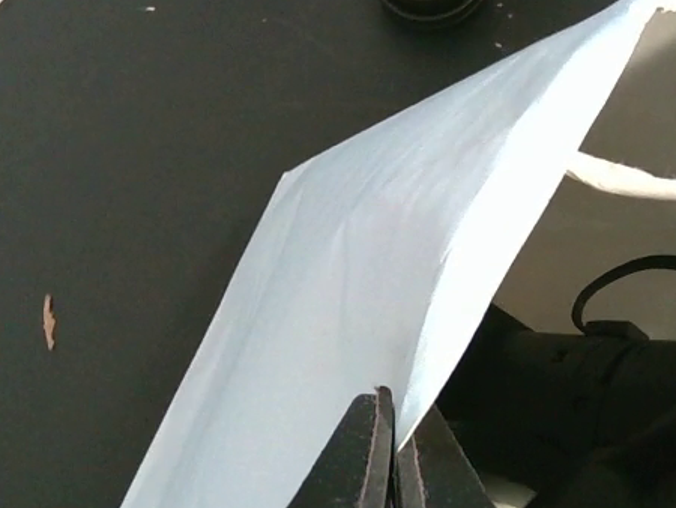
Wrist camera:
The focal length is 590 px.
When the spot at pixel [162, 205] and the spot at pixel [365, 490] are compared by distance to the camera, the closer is the spot at pixel [365, 490].
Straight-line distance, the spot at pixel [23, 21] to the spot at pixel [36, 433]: 37 centimetres.
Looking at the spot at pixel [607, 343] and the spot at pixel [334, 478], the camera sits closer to the spot at pixel [334, 478].
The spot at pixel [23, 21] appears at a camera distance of 55 centimetres.
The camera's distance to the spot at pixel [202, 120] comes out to 47 centimetres.
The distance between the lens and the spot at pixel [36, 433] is 40 centimetres.
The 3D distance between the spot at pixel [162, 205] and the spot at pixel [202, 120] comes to 7 centimetres.
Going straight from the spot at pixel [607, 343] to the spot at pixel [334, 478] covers 13 centimetres.
